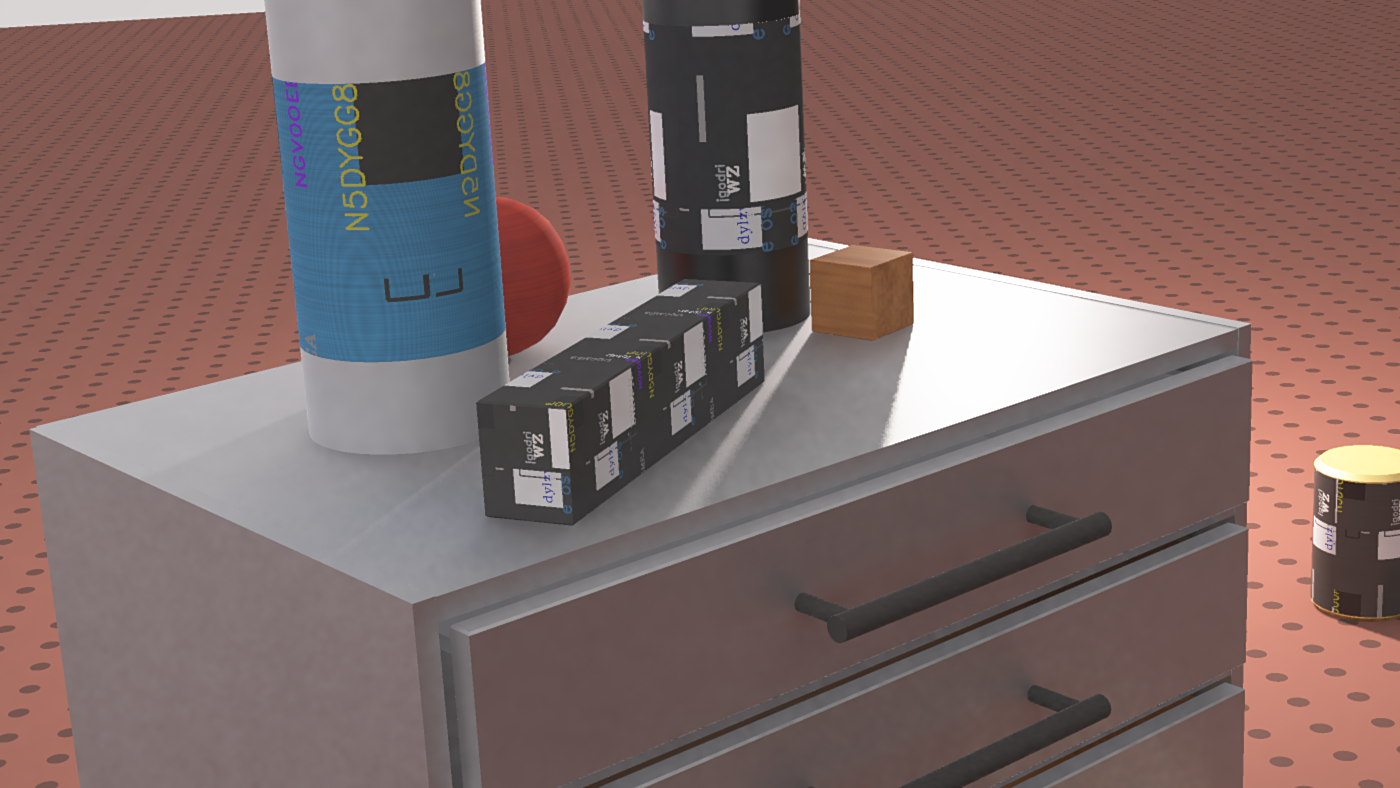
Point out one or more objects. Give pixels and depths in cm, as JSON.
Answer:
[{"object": "box", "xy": [618, 401], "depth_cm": 85.8}]

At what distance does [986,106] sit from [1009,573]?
115.68 inches

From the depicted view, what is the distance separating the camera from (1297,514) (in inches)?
70.50

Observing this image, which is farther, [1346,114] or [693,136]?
[1346,114]

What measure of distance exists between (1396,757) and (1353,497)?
0.774ft

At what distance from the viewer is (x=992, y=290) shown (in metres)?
1.142

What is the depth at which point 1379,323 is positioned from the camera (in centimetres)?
232.8

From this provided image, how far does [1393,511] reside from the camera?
1547 millimetres

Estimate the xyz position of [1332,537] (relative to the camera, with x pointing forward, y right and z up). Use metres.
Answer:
(1.568, 0.447, -0.101)

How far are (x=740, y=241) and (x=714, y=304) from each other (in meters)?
0.121

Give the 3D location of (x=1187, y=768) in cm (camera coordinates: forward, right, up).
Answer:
(106.7, 23.4, -18.0)

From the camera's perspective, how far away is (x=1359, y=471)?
5.091 feet

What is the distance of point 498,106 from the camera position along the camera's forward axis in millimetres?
4019

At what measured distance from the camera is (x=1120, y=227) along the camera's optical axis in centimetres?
282.3

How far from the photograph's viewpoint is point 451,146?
901 millimetres

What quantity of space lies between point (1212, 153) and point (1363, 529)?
179.2 centimetres

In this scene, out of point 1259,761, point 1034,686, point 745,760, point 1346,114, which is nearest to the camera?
point 745,760

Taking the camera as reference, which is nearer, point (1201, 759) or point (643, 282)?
point (1201, 759)
